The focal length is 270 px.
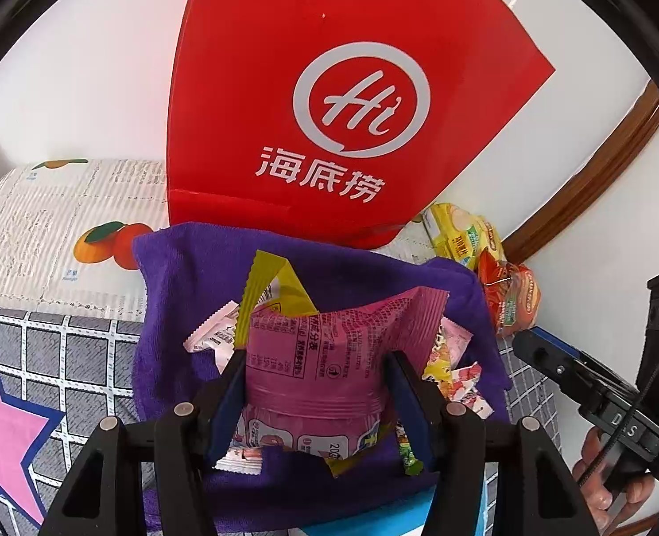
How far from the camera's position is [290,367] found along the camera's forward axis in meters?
0.096

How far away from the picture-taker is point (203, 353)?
165 mm

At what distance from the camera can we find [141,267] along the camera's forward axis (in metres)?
0.160

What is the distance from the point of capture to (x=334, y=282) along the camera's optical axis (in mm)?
238

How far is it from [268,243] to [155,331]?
107 millimetres

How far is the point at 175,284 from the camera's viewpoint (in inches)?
6.27

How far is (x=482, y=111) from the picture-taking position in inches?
5.76

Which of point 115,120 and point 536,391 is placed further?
point 536,391

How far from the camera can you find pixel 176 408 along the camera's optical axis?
66 mm

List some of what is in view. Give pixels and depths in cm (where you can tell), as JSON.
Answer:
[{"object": "pink snack packet", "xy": [324, 355], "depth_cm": 9.7}, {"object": "fruit-print mat", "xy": [58, 226]}]

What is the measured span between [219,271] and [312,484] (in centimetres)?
17.1

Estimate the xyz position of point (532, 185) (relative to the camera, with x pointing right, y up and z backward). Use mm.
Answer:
(407, 172, -416)

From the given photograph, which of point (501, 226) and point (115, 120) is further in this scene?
point (501, 226)

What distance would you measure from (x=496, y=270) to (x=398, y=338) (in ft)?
0.924

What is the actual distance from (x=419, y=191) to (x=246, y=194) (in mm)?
142

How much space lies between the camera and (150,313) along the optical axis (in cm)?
14.3

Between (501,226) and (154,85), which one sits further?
(501,226)

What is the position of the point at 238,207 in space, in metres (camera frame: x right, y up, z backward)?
(-0.072, 0.049, -0.205)
